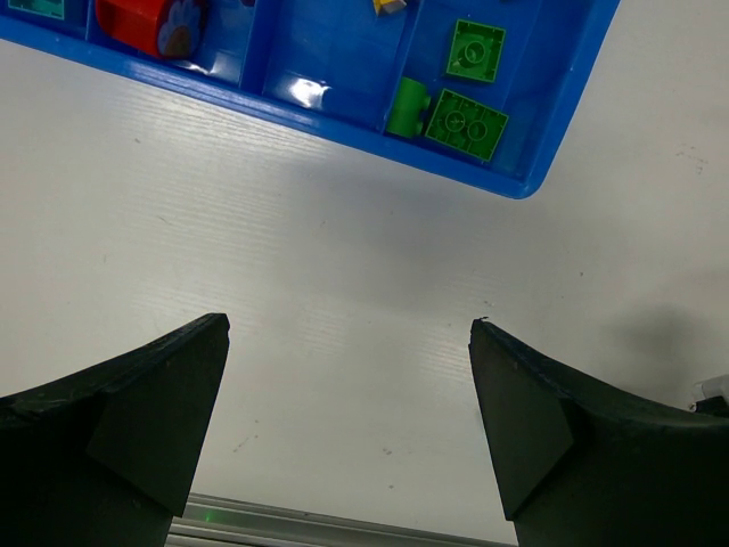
**Question:** Approach-axis distance from fingertips to the small red lego located at <163, 29>, please. (in metres) Format: JSON
**Answer:** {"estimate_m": 0.168}

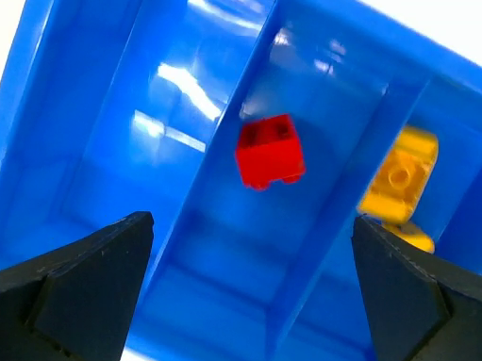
**Question:** Approach-axis distance from fingertips to the yellow lego located at <391, 197>, please. (in metres) Format: JSON
**Answer:** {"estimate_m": 0.057}

